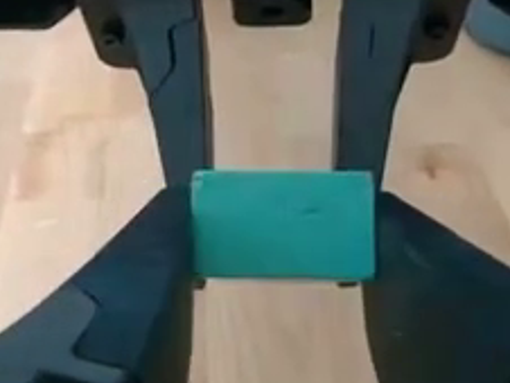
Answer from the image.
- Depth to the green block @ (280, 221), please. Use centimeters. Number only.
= 9.5
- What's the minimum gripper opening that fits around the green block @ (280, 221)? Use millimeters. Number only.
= 14
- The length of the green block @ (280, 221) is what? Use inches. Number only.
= 0.9
